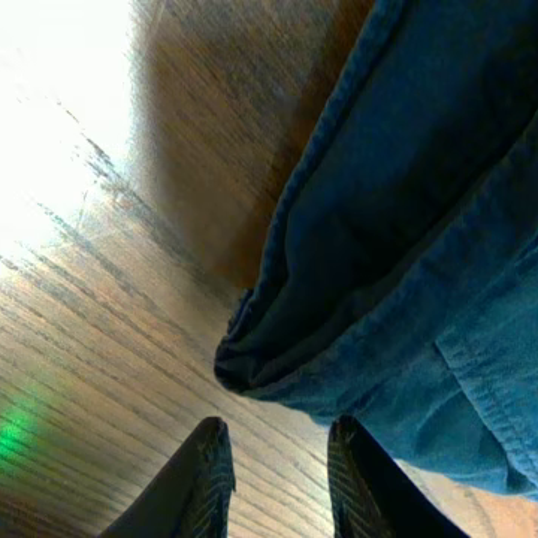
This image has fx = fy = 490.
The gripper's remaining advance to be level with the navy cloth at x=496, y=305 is 2.3 cm.
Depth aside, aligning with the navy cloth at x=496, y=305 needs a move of 4.9 cm to the right and 1.8 cm up.
